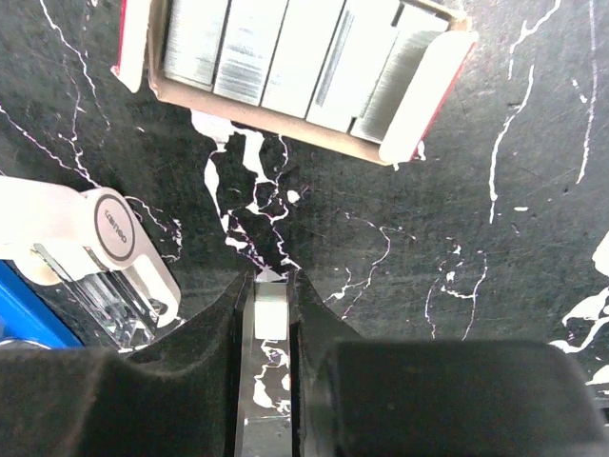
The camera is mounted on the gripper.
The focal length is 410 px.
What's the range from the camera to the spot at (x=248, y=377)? About 0.202 meters
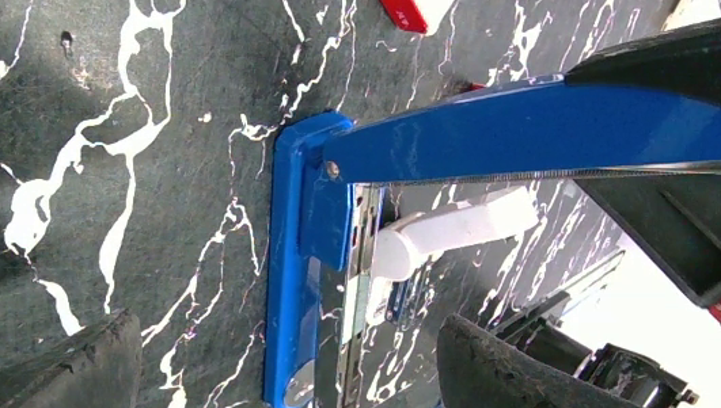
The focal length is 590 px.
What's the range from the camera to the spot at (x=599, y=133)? About 0.136 meters
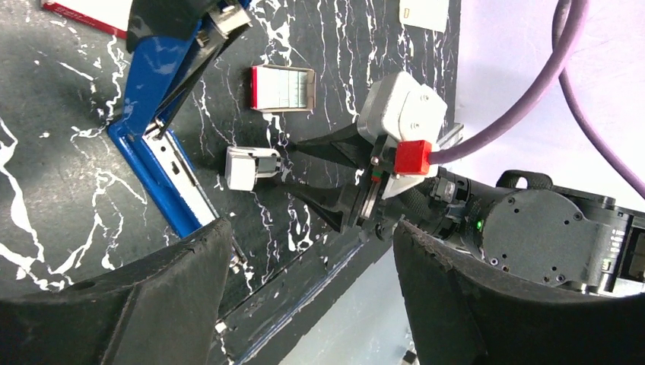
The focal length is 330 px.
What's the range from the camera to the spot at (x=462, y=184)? About 0.259 meters
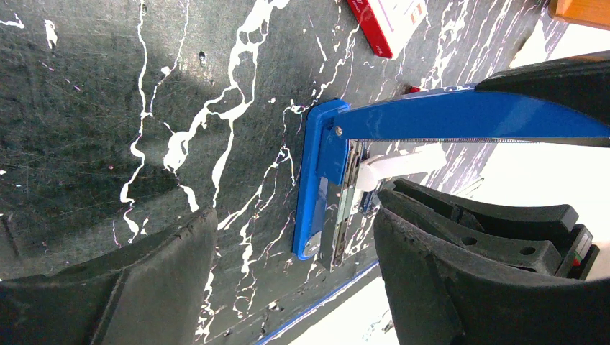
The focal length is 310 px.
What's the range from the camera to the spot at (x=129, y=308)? About 0.073 meters
